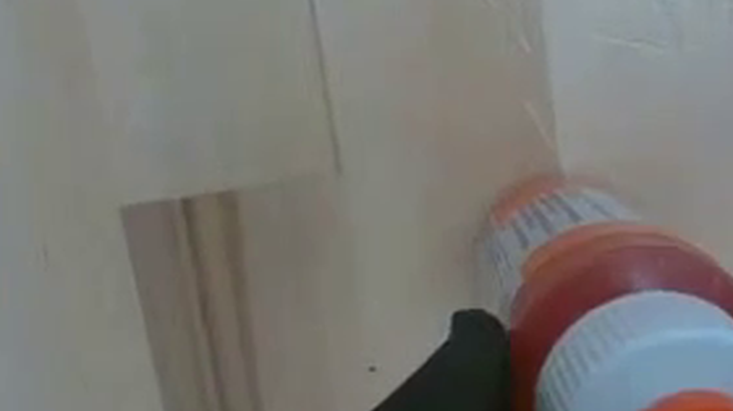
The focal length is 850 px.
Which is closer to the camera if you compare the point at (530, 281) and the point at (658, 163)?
point at (530, 281)
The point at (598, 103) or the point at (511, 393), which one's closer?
point at (511, 393)
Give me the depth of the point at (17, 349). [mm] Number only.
185
